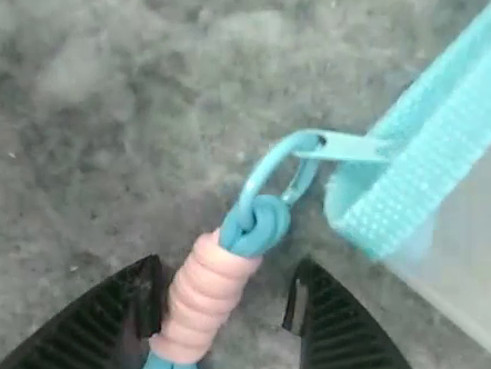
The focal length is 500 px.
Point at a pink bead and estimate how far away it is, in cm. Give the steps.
Location: (207, 288)
Edges: (173, 283), (228, 317)
Size in pixels = √((228 − 173)² + (317 − 283)²) = 65 px
Real size ≈ 1.7 cm
Depth = focal length × real size / size in pixels = 500 × 1.7 / 65 = 13.1 cm
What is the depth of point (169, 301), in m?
0.135
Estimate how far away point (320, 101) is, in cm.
12.1
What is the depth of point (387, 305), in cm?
13.7
